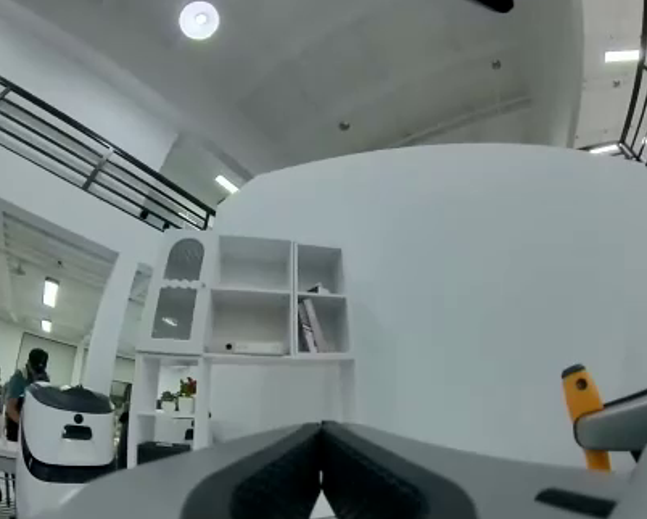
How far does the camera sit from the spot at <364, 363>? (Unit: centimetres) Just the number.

128.3

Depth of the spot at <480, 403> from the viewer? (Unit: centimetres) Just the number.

88.3

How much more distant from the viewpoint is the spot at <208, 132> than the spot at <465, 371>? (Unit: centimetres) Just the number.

266.3

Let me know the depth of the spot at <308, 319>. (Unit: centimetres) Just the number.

114.2

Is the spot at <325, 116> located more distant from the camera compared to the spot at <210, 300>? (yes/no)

Yes

